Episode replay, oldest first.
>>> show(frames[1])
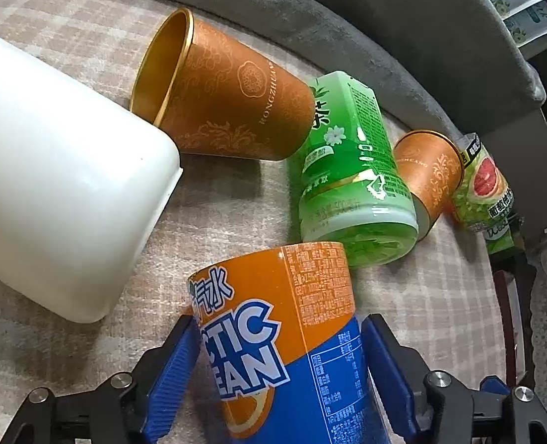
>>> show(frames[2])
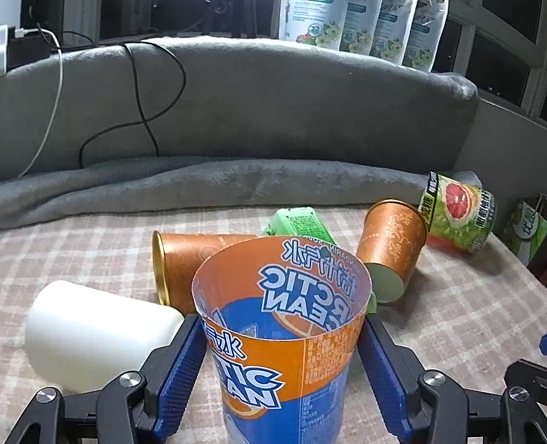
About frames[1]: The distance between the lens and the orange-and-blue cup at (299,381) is 8.1 cm.
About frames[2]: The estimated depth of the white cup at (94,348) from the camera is 13.4 cm.
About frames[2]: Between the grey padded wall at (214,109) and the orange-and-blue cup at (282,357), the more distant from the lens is the grey padded wall.
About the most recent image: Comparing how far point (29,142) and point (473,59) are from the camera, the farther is point (473,59).
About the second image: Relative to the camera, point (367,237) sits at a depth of 27.4 cm.
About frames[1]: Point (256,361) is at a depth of 8.5 cm.
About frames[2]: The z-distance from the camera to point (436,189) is 32.8 cm.
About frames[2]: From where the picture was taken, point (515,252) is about 58.0 cm away.
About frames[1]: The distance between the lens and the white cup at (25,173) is 5.4 cm.
